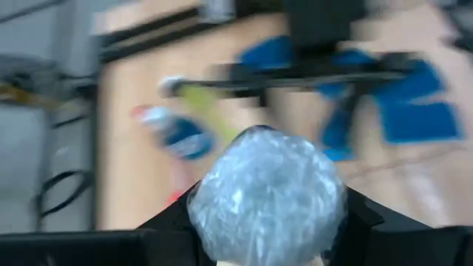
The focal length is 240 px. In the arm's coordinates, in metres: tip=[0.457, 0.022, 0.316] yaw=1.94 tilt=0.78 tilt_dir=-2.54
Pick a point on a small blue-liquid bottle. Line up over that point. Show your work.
Small blue-liquid bottle: pixel (266, 196)
Going straight down, the gripper lands at: (260, 177)
Gap right in the image ≈ 0.006 m
Gap up in the image ≈ -0.015 m
Image right, in the arm's axes = (cos(yaw), sin(yaw)) = (cos(1.94), sin(1.94)) = (-0.361, 0.933)
Image up, in the arm's axes = (-sin(yaw), cos(yaw)) = (-0.933, -0.361)
Move = gap right * image right + gap up * image up = 0.006 * (-0.361, 0.933) + (-0.015) * (-0.933, -0.361) = (0.012, 0.011) m
Goal = tip + move = (0.457, 0.022) + (0.012, 0.011) = (0.469, 0.033) m
Length of the move = sqrt(0.012^2 + 0.011^2) = 0.016 m
Lined up to begin with (within 0.02 m)? 0.016 < 0.02, so yes
